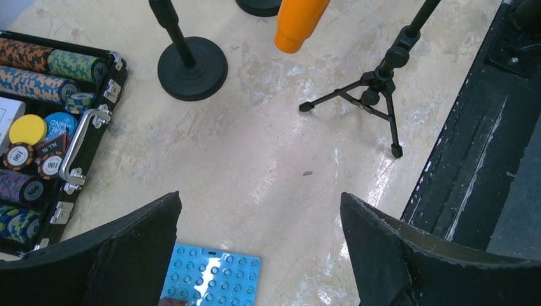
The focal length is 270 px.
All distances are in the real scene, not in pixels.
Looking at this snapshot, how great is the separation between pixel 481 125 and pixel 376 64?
0.182m

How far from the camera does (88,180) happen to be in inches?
15.50

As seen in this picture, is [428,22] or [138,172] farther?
[428,22]

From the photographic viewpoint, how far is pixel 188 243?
0.371 metres

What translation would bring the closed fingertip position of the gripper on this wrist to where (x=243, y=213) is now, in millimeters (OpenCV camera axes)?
(-36, 56, 233)

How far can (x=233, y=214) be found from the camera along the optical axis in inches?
14.98

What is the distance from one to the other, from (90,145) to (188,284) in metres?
0.236

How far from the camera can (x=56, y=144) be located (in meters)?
0.385

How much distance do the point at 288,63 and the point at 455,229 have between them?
0.342m

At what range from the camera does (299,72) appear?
1.435 ft

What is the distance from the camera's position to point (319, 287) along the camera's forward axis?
35.5cm

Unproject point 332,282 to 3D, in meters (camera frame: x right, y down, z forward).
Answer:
(0.075, 0.166, 0.356)

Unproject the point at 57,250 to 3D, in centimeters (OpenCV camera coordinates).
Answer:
(-6.2, 2.7, 7.7)

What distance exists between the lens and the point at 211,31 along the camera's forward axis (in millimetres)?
459

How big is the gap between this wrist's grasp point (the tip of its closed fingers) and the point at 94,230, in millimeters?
77

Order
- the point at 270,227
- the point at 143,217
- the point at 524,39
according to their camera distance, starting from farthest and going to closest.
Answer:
the point at 524,39 > the point at 270,227 > the point at 143,217

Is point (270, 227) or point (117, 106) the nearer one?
point (270, 227)

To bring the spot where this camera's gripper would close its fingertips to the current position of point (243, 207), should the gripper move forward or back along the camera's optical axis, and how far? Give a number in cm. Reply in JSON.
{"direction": "forward", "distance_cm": 23.5}

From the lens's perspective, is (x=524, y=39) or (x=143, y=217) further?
(x=524, y=39)

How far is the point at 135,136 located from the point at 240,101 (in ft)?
0.549

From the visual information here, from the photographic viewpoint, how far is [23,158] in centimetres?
37.2

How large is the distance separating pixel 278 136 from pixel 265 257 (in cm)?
17.1

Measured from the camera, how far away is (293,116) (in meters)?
0.418

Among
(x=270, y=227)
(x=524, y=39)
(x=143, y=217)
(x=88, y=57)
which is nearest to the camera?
(x=143, y=217)

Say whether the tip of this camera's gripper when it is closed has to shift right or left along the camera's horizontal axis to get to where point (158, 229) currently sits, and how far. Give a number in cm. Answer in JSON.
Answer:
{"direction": "left", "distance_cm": 4.3}

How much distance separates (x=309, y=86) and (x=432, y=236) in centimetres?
36.7

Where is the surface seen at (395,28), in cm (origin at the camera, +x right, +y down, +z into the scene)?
(20.4, -21.4, 45.8)
